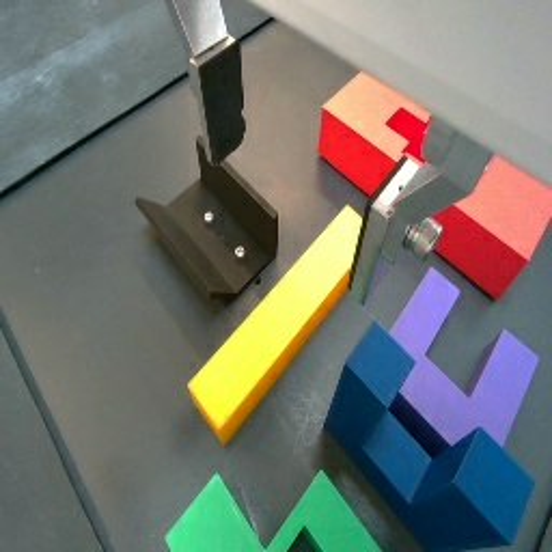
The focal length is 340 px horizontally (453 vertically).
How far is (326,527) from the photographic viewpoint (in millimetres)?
221

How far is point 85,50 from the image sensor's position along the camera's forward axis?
0.421m

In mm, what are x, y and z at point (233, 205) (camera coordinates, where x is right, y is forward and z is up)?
(-38, 358, 56)

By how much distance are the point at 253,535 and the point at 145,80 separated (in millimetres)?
435

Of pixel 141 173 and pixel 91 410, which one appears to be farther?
pixel 141 173

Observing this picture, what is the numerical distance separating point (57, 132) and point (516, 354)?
514 mm

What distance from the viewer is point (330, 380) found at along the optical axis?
0.296 m

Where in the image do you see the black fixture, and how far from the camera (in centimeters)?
[212, 227], 36.0 centimeters

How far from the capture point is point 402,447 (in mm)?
238

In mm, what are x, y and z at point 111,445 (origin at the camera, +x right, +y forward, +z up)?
(-129, 272, -104)

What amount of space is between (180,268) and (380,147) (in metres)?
0.227

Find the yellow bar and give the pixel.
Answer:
(281, 320)

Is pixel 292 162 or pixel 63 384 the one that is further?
pixel 292 162

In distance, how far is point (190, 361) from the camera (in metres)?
0.303

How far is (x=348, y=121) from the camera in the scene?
0.364 meters

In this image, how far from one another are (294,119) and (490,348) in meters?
0.304

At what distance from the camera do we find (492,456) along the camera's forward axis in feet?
0.571

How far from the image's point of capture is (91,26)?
1.395 ft

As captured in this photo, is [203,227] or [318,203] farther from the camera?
[318,203]
